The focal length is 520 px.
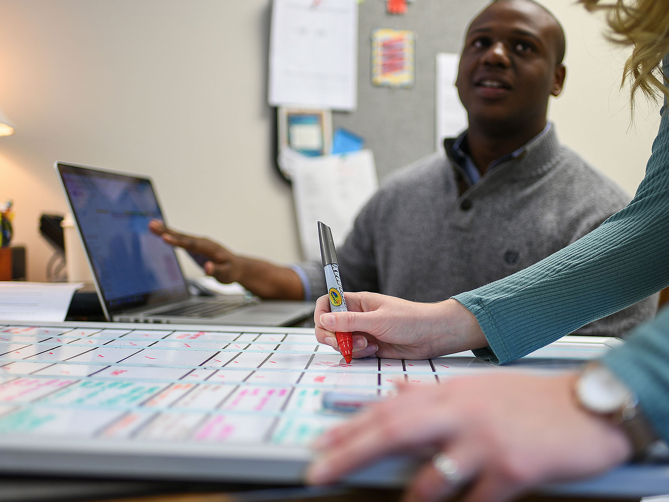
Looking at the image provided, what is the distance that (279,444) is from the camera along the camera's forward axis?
280mm

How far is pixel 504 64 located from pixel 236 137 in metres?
0.71

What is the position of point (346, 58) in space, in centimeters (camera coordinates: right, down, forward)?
(3, -53, 143)

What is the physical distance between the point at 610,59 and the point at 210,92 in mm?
965

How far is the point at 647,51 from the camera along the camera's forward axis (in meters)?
0.50

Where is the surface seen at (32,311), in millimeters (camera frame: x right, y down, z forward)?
(-447, 89, 788)

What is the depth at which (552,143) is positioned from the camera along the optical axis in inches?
41.6

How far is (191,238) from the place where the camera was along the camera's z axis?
3.58 feet

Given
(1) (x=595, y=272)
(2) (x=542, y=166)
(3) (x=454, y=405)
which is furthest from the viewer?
(2) (x=542, y=166)

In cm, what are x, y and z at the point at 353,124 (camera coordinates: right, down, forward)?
(5, -35, 145)

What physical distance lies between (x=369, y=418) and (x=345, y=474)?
0.03 metres

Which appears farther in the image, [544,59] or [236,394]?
[544,59]

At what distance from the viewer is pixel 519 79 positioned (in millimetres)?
1057

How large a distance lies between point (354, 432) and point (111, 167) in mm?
1295

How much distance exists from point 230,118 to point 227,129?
3 cm

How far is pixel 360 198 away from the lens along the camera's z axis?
144 centimetres

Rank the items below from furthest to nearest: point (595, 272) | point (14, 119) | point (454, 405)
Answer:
point (14, 119), point (595, 272), point (454, 405)

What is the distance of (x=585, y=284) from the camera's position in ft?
1.66

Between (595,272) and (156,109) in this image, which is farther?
(156,109)

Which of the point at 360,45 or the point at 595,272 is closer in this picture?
the point at 595,272

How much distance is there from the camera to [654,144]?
56 cm

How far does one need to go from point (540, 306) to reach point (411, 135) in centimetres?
105

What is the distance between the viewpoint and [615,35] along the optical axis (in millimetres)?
520
